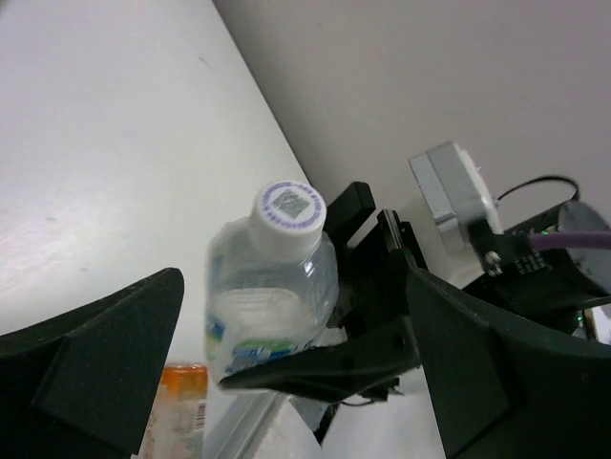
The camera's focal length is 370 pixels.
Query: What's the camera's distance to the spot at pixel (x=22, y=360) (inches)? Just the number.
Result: 2.7
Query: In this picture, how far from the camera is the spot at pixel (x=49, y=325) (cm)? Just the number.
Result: 8.9
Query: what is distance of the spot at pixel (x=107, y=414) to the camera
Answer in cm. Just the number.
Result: 9.5
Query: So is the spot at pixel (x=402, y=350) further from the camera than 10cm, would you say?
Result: Yes.
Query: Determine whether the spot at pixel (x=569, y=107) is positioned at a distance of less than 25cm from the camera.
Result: No.
